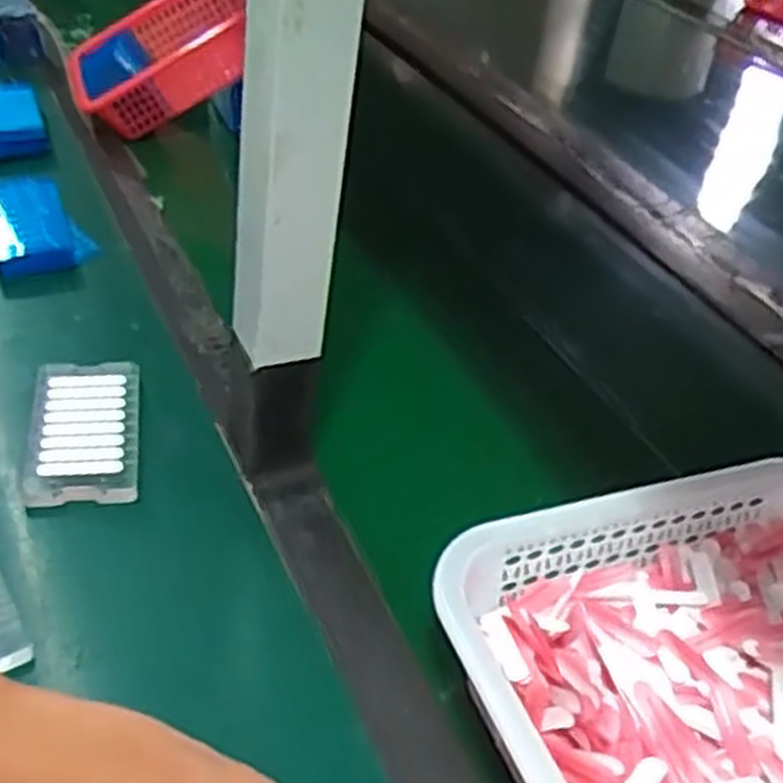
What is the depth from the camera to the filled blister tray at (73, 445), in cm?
60.0
